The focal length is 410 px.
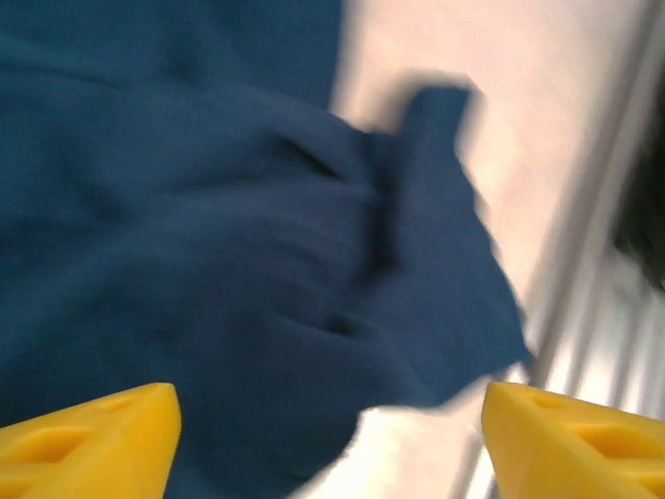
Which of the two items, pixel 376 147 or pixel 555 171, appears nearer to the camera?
pixel 376 147

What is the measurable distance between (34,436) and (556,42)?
33.9cm

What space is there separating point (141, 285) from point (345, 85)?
0.481 feet

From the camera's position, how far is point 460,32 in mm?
253

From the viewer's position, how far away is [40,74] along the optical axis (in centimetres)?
16.3

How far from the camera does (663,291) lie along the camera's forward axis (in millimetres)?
248

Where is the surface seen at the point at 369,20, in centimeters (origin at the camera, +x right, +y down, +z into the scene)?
(2.5, -13.4, 23.6)

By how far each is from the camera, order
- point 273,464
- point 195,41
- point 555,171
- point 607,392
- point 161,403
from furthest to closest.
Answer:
1. point 555,171
2. point 607,392
3. point 195,41
4. point 273,464
5. point 161,403

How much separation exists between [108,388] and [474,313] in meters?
0.16

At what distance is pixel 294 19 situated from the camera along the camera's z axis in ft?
0.68

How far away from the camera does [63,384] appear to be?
0.476 ft

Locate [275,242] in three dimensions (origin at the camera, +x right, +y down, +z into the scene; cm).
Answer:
(-2.2, -0.3, 17.4)

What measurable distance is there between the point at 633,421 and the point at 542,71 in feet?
0.85

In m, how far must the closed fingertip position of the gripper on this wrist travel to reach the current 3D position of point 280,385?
0.07

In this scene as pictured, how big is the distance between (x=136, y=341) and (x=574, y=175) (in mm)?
258

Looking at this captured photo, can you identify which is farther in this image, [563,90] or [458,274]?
[563,90]

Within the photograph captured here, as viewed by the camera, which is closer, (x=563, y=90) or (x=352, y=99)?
(x=352, y=99)

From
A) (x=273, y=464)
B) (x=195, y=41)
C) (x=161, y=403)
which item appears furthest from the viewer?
(x=195, y=41)

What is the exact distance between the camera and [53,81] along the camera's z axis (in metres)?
0.16

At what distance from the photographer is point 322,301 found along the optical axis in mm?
176

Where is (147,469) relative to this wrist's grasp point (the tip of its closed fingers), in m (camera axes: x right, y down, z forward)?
(-0.036, 0.008, -0.013)

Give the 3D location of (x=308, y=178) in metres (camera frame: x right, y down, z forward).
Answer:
(-0.009, -0.033, 0.188)

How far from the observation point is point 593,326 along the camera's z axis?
226 mm

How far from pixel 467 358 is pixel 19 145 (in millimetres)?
208

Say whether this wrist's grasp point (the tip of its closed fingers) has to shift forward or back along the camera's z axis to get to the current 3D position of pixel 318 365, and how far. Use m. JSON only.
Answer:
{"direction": "forward", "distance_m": 0.060}

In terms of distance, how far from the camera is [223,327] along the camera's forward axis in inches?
6.36

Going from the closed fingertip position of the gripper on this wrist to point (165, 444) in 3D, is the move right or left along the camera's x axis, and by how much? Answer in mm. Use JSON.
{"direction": "left", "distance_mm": 36}
